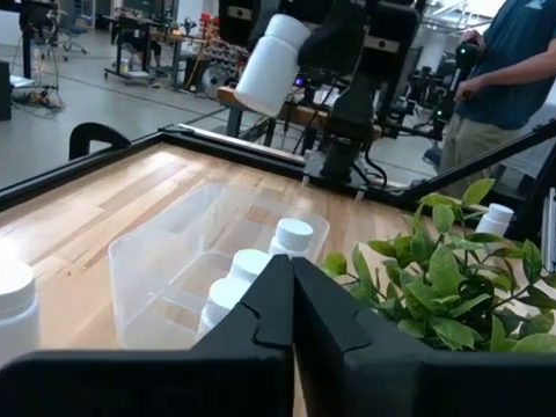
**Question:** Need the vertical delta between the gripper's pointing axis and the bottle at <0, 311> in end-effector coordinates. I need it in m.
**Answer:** Approximately 0.076m down.

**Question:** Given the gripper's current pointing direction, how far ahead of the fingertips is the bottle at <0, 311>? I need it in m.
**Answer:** Estimated 0.091m.

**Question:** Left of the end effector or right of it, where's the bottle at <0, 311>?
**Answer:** Left, no doubt.

